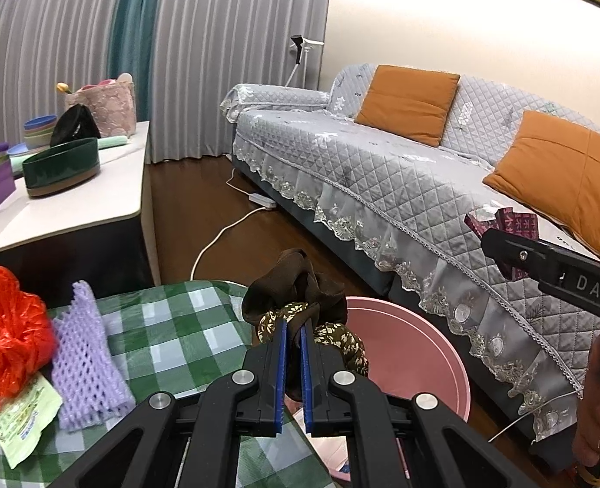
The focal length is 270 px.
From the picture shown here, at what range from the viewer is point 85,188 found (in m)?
0.280

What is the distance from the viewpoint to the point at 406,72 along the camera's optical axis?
108.0cm

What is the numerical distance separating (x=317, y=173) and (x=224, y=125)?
58.28 inches

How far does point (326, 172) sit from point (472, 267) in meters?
0.518

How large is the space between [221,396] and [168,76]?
216.7cm

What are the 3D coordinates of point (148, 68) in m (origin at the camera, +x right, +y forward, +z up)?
(-1.082, 1.407, 1.296)

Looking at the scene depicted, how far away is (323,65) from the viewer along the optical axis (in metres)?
1.966

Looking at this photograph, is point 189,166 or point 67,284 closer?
point 67,284

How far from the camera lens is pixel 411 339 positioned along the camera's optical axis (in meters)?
0.346

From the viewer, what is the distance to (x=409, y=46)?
1.179 meters

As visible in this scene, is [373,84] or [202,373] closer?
[202,373]

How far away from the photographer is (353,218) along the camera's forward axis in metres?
0.735

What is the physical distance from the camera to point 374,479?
0.126 feet

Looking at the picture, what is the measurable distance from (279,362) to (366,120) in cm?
142.5

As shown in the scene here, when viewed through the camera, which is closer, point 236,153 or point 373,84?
point 373,84

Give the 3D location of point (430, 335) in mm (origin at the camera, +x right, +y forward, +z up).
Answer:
(182, 323, -123)

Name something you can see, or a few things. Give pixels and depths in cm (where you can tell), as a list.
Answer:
- green checked tablecloth (173,323): 24.6 cm
- orange plastic bag (12,345)
- brown fabric scrunchie (299,288): 14.1 cm

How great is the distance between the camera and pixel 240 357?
22.3 cm
